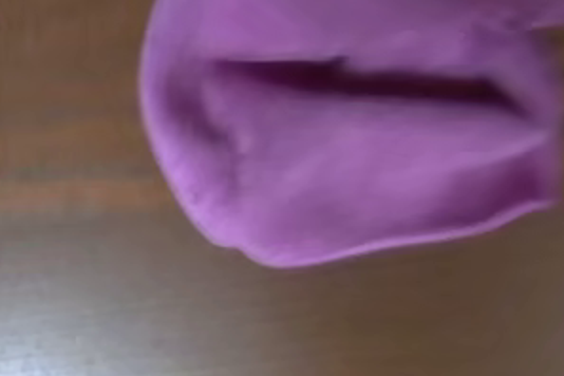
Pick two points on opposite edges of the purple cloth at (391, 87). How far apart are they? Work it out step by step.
Physical size ≈ 16.3 cm
Edge pixels: (141, 87), (559, 87)
Apparent size = 559 − 141 = 418 px
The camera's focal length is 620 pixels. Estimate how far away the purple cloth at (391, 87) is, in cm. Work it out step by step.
Depth = focal length × physical size / apparent size = 620 × 16.3 / 418 = 24.2 cm
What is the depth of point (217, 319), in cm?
29.1
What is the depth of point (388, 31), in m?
0.215
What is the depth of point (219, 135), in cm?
23.5
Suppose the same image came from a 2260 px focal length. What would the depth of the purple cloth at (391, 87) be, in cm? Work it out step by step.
Depth = focal length × physical size / apparent size = 2260 × 16.3 / 418 = 88.1 cm
